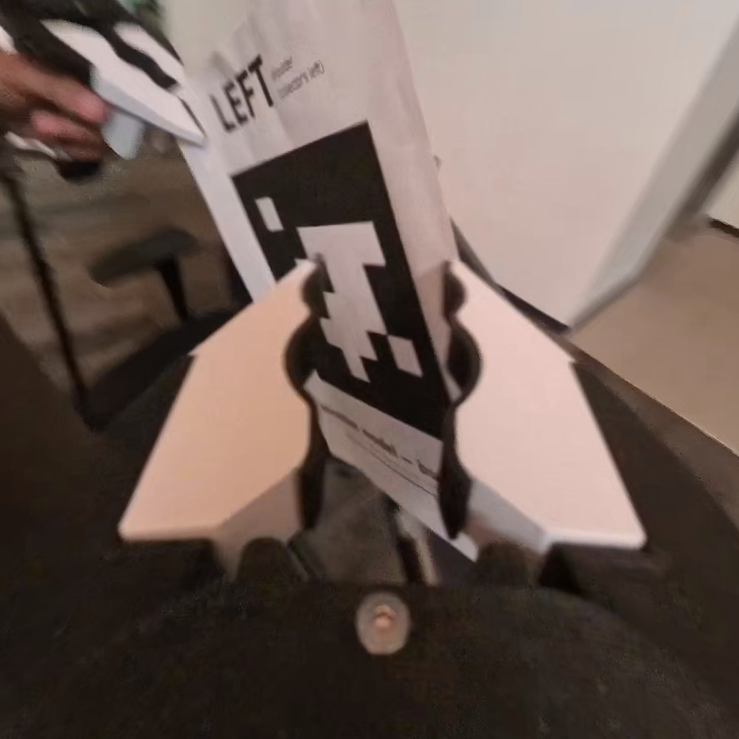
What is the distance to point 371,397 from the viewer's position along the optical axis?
240 millimetres

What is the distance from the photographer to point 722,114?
1.833 m

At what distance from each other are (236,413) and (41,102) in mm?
331

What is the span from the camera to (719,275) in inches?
122.01

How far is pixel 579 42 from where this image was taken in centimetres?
164.0

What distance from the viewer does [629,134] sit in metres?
1.677

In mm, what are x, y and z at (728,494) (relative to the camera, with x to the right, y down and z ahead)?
(1343, 447, 1779)

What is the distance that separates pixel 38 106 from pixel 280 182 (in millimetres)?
213

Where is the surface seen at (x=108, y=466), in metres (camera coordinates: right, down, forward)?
(-0.040, 0.014, 0.076)

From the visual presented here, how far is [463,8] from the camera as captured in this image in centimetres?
189.4

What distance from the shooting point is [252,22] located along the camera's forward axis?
0.534 ft

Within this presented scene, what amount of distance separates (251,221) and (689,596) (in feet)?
0.804

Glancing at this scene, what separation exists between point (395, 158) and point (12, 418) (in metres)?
0.304

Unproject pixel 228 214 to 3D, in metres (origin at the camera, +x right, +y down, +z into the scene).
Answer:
(-0.086, -0.097, 0.274)

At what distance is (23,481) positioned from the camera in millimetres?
304

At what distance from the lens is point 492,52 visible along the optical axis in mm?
1891
